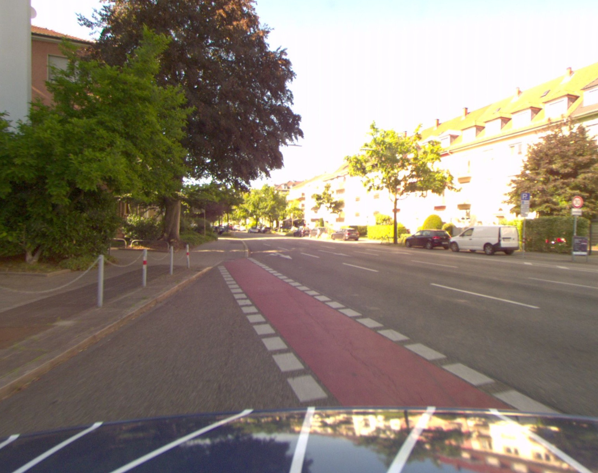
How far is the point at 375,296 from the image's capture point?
8.34 meters

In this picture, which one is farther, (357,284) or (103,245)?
(103,245)

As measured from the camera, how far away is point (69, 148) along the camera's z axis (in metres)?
8.79

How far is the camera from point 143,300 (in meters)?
7.81

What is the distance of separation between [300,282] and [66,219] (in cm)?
720

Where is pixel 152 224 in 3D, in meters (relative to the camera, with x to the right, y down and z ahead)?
(-7.71, -0.62, 19.12)

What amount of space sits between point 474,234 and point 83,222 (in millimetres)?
20488

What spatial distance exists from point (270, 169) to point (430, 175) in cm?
1688

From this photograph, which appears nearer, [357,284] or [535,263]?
[357,284]

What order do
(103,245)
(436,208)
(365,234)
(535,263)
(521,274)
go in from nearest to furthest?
(521,274)
(103,245)
(535,263)
(436,208)
(365,234)

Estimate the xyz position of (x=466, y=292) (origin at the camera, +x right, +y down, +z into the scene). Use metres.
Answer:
(4.20, 1.38, 8.72)

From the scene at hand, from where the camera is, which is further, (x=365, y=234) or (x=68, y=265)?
(x=365, y=234)

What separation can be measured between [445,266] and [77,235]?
13.0 metres

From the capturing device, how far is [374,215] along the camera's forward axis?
57680 mm

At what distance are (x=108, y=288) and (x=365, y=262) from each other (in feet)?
33.4

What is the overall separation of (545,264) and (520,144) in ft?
79.7

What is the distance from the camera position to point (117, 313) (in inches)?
264

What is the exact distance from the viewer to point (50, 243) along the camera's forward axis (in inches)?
422

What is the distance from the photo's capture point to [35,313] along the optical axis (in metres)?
6.56

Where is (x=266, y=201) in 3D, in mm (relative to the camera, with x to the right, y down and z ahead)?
(-6530, -7321, 73548)

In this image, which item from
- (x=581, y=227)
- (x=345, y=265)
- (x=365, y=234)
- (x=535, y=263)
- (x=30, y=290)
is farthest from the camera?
(x=365, y=234)

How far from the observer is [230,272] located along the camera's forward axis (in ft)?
43.0

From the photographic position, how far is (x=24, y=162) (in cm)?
827
